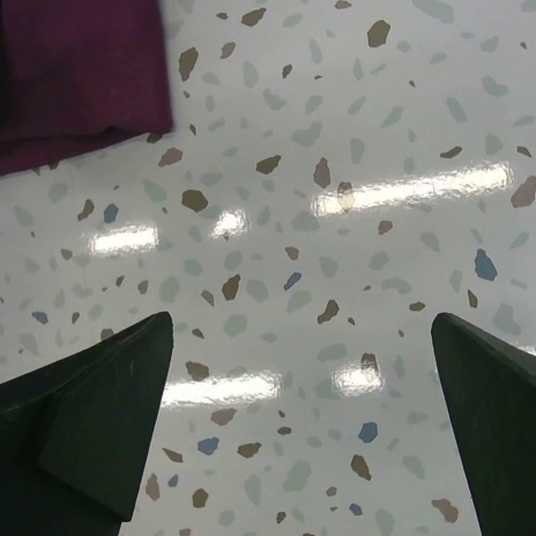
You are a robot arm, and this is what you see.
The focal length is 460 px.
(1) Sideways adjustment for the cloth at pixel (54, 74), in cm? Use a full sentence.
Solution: To be in line with the cloth, the fingertips should slide 18.1 centimetres to the left.
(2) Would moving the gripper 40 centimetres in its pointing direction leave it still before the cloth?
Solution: No.
